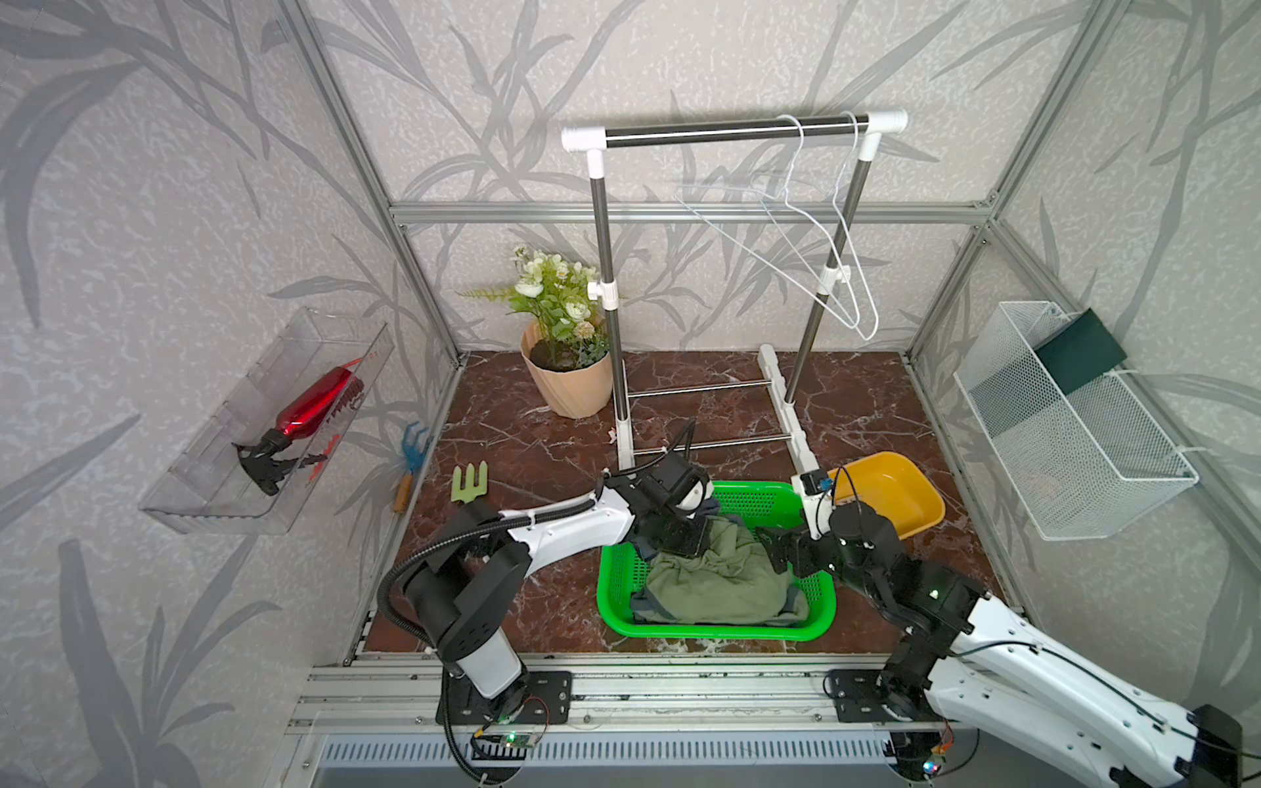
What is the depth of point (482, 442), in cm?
106.1
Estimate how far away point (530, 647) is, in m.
0.801
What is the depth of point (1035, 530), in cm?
72.5
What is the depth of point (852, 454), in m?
1.047
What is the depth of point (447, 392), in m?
1.213
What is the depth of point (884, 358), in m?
1.227
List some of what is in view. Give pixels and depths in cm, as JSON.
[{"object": "dark green cloth", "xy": [1067, 356], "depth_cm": 74.8}]
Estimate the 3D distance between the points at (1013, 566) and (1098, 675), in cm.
54.1
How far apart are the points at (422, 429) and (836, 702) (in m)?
0.982
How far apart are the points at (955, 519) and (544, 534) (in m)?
0.833
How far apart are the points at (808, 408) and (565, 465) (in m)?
0.567
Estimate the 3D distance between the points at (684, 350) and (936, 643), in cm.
85.5
